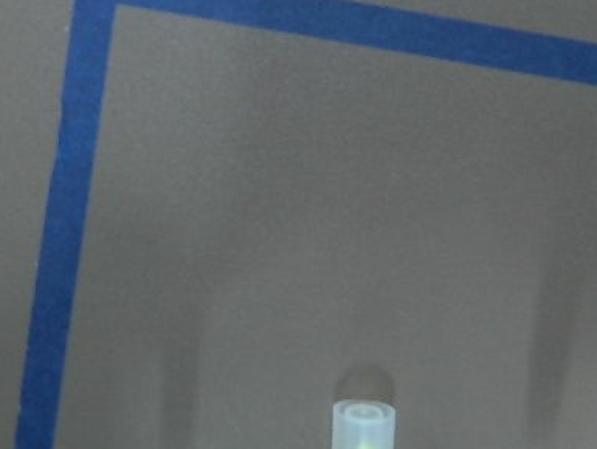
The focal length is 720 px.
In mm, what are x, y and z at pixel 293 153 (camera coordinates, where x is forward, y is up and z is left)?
(180, 18, 1)

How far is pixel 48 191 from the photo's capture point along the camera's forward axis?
179mm

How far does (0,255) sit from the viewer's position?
0.180m

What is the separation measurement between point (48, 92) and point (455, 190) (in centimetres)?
10.5

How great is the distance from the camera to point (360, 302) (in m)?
0.185

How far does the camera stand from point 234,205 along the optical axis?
181 millimetres

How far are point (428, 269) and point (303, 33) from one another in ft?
0.222

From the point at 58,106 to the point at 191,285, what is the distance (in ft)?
0.182

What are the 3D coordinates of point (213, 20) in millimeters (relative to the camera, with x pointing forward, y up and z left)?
(176, 50, 21)

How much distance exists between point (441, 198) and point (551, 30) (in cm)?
5.0

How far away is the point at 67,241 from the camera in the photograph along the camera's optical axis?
0.180 meters

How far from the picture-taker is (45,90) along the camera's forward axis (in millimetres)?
176

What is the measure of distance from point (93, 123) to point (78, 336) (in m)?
0.054

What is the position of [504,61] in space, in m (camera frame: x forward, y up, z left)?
(0.180, 0.041, -0.052)

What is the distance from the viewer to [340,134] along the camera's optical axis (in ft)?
0.592

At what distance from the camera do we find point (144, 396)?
0.185 meters

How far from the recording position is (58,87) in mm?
176

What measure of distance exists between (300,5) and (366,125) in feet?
0.110
